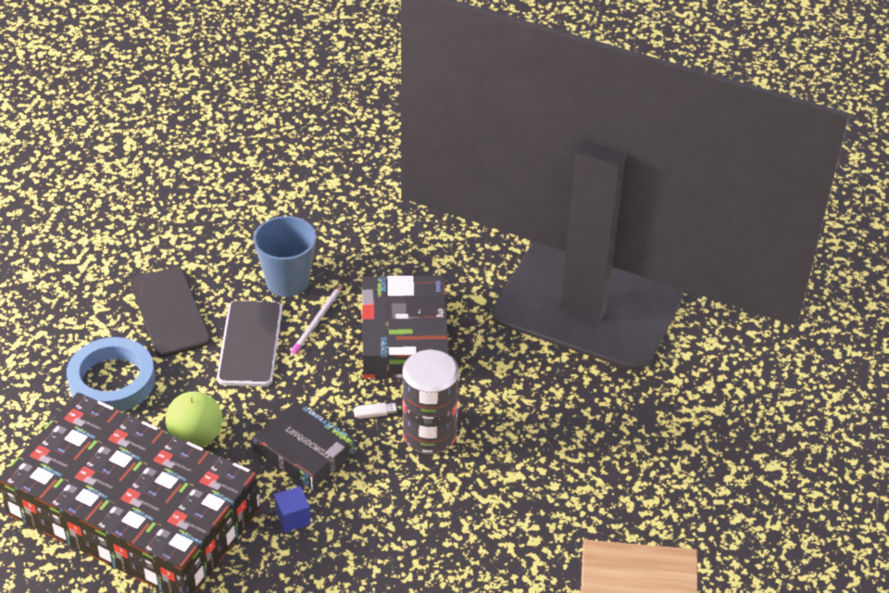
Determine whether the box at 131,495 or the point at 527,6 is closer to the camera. box at 131,495
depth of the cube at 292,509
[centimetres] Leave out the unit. 195
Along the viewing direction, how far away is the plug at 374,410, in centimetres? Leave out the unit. 209
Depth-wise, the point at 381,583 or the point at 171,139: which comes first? point at 381,583
